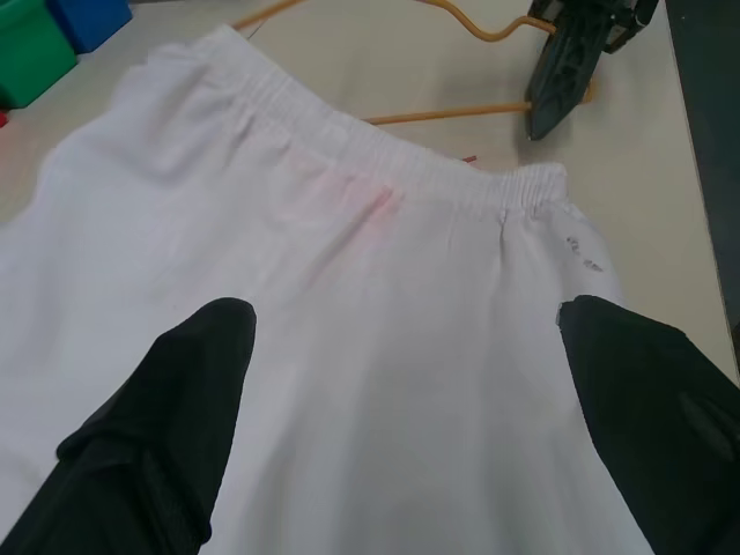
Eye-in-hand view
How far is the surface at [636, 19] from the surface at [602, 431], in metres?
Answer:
0.262 metres
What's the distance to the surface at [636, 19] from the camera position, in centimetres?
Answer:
24.8 centimetres
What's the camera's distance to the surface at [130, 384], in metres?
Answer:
0.065 metres
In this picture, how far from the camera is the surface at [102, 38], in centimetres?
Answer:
56.7 centimetres
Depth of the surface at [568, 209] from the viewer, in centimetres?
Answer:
21.7 centimetres
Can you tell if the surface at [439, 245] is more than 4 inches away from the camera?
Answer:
yes
